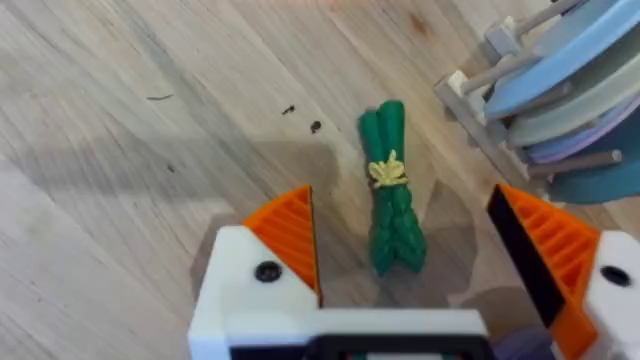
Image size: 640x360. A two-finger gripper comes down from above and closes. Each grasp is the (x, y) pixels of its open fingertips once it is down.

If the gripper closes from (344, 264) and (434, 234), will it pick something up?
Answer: Yes

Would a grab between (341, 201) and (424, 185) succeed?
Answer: Yes

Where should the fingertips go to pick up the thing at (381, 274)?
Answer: [[354, 195], [411, 186]]

